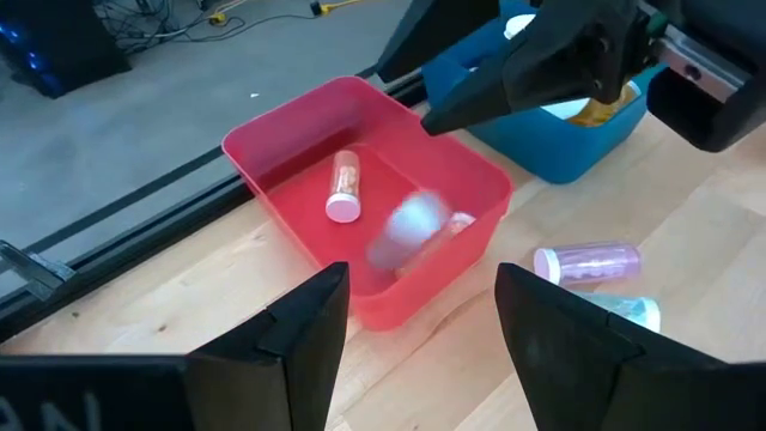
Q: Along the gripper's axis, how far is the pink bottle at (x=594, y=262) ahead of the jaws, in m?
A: About 0.129 m.
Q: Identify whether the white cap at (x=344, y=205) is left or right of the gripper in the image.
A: My answer: left.
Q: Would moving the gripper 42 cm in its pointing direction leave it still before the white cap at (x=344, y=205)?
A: no
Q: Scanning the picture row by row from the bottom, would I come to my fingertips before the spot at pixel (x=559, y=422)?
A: No.
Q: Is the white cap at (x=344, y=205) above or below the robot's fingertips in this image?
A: The white cap at (x=344, y=205) appears above the robot's fingertips in the image.
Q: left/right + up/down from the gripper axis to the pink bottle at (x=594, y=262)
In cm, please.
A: The in-plane displacement from the gripper axis to the pink bottle at (x=594, y=262) amounts to 12.4 cm right and 5.6 cm down.
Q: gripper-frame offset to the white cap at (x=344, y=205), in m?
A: The hand-frame displacement from the fingertips to the white cap at (x=344, y=205) is 0.043 m left, 0.036 m down and 0.189 m forward.
